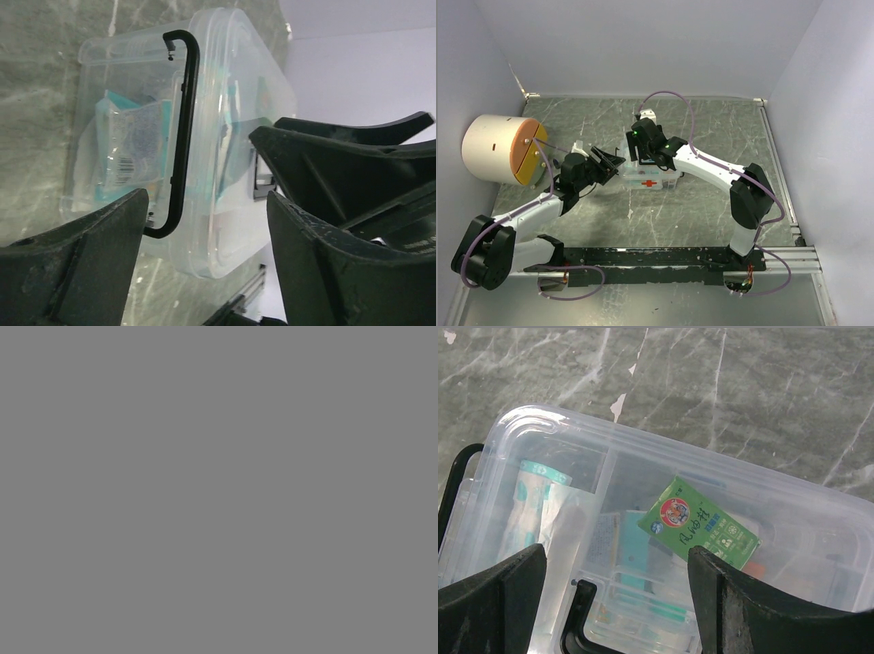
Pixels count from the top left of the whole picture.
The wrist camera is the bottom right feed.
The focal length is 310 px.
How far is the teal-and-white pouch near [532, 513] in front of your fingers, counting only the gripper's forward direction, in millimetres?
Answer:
22mm forward.
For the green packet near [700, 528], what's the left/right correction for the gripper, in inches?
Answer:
Close to 1.6in right.
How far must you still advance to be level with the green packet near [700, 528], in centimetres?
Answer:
1.3cm.
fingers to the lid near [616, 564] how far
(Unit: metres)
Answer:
Distance is 0.015m.
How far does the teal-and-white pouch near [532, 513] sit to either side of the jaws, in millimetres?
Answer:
That's 48mm left.
